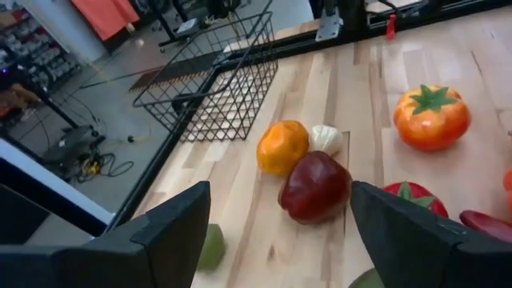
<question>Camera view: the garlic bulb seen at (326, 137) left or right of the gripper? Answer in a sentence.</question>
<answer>To grasp the garlic bulb seen at (326, 137), the jaws have to slide right.</answer>
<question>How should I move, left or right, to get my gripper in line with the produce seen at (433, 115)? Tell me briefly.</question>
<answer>The produce seen at (433, 115) lies to the gripper's right.</answer>
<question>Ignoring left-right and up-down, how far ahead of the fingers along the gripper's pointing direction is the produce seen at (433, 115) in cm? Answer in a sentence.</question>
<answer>The forward distance from the fingertips along the gripper's pointing direction to the produce seen at (433, 115) is 18.5 cm.</answer>
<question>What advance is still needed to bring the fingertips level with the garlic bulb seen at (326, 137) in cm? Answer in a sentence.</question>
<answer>Along where the gripper points, the separation between its tips and the garlic bulb seen at (326, 137) is 24.0 cm.</answer>
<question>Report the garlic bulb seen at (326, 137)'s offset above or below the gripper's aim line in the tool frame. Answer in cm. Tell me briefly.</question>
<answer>Shift 5.4 cm down.</answer>
